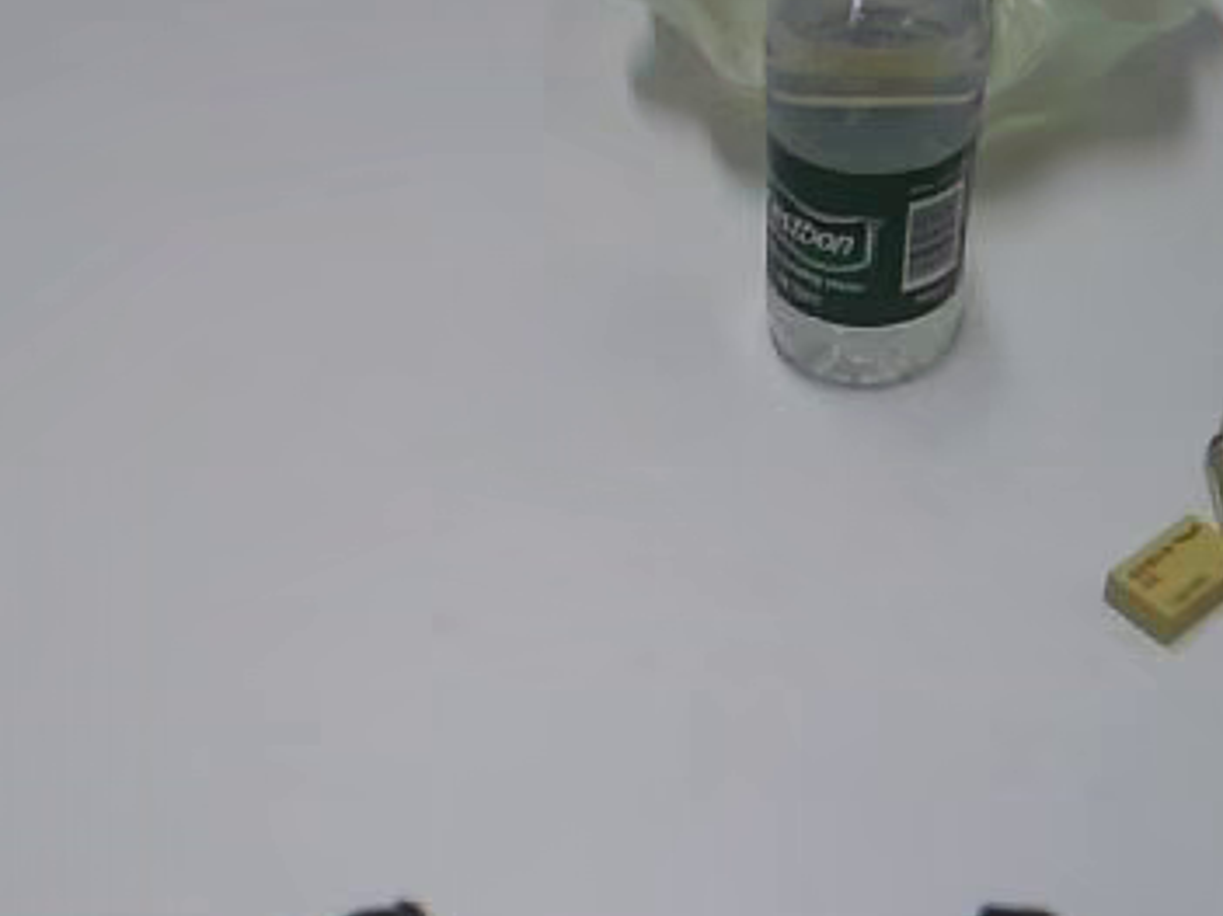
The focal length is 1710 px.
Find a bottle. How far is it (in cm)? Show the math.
Location: (876, 40)
Opposite edges: (768, 92), (980, 92)
Size in pixels = 980 - 768 = 212 px
Real size ≈ 5.5 cm
Depth = focal length * real size / size in pixels = 1710 * 5.5 / 212 = 44.4 cm
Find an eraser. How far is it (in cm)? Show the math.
Location: (1193, 565)
Opposite edges: (1150, 544), (1203, 612)
Size in pixels = sqrt((1203 - 1150)^2 + (612 - 544)^2) = 86 px
Real size ≈ 2.2 cm
Depth = focal length * real size / size in pixels = 1710 * 2.2 / 86 = 43.7 cm
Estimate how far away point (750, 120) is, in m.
0.600
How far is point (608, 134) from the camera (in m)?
0.598
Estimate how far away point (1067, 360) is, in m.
0.511
